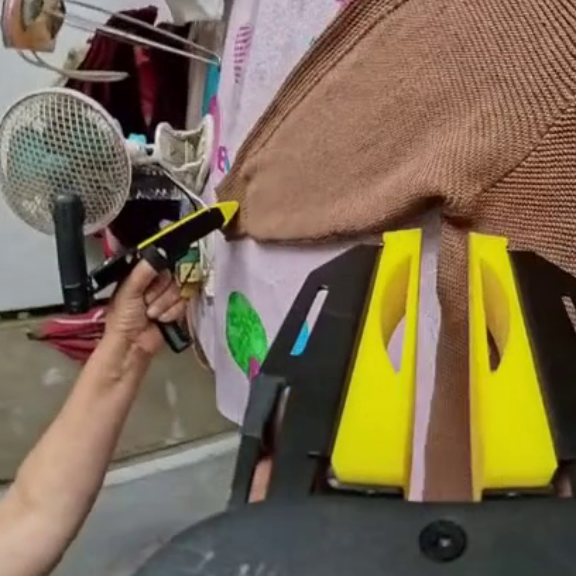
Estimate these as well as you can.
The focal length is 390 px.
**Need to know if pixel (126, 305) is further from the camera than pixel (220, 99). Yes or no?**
No.

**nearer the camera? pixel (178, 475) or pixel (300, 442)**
pixel (300, 442)

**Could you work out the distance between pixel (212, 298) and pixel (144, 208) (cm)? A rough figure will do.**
33

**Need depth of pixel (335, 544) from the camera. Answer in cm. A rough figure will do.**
5

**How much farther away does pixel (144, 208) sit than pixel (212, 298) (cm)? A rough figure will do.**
19

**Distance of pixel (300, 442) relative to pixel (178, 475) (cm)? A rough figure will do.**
156

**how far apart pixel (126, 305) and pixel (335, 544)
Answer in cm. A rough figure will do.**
49

